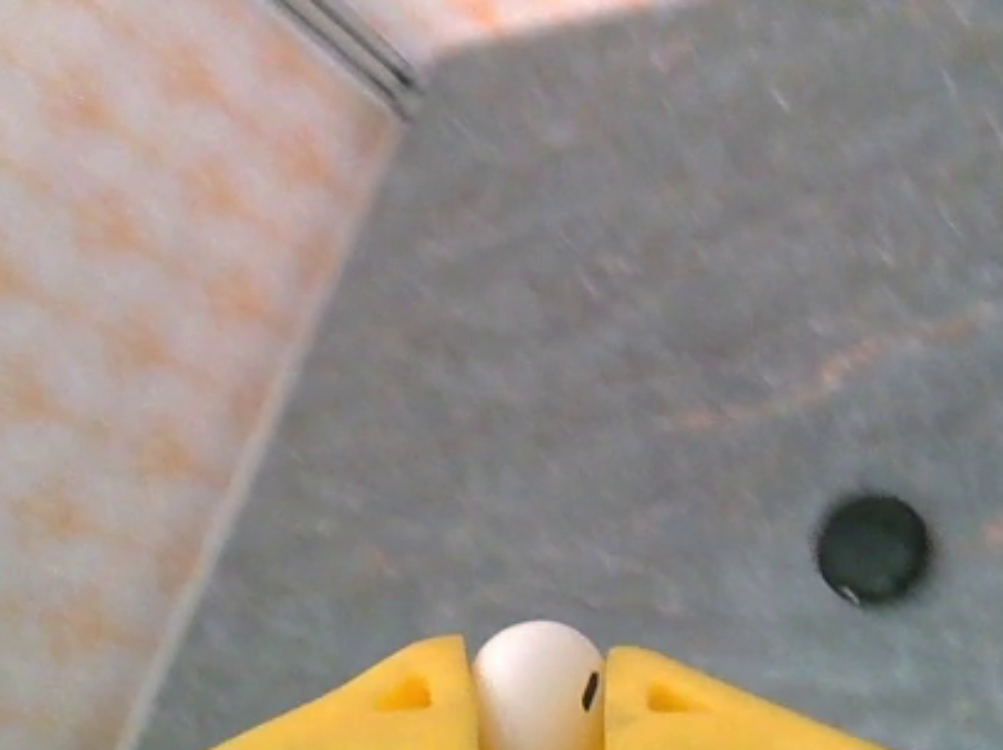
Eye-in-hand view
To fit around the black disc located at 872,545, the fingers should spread 5 cm.
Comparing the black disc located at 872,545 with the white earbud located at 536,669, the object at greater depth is the black disc.
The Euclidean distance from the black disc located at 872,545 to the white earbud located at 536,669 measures 36 cm.
